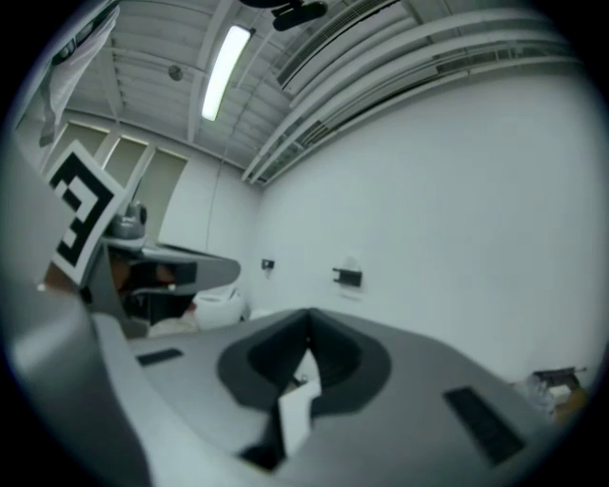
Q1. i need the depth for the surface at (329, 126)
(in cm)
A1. 134.6 cm

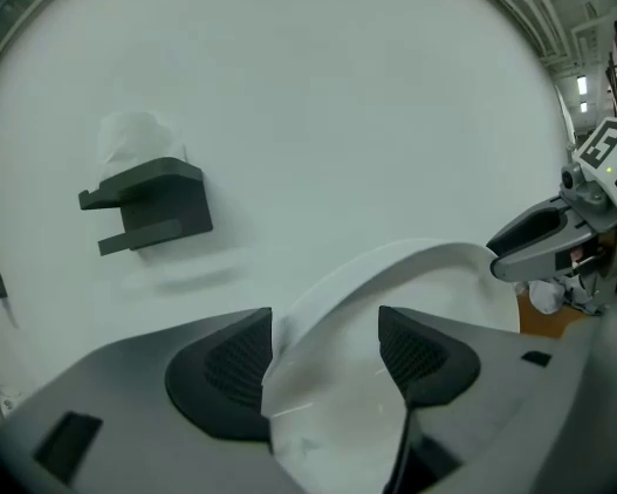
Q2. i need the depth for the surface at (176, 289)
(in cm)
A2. 27.4 cm

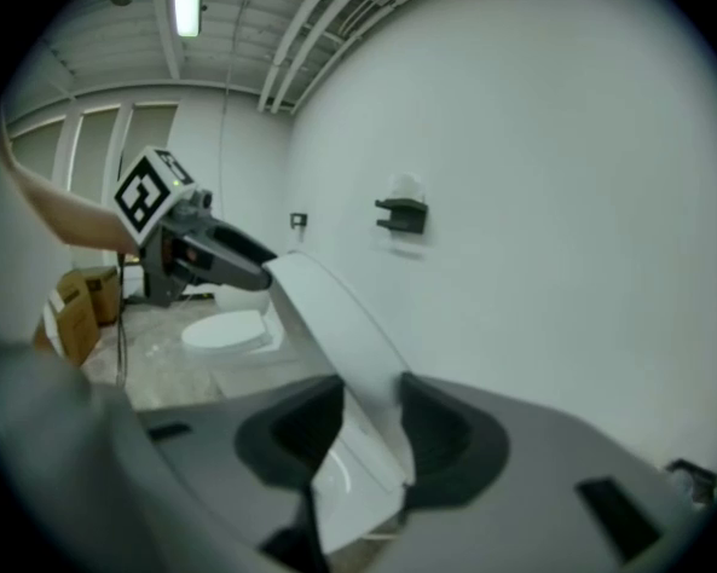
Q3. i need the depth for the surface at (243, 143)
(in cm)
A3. 172.4 cm

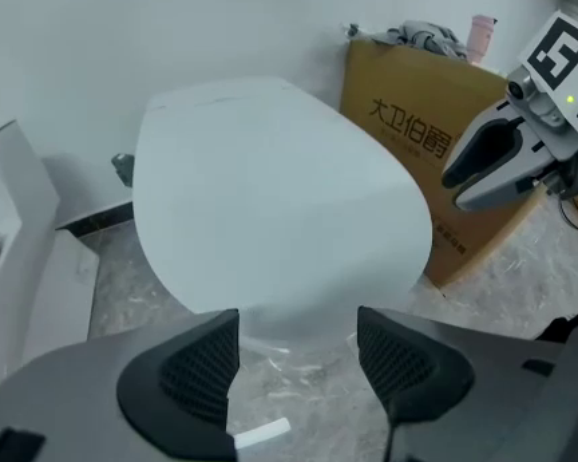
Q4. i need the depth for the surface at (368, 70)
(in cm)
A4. 58.0 cm

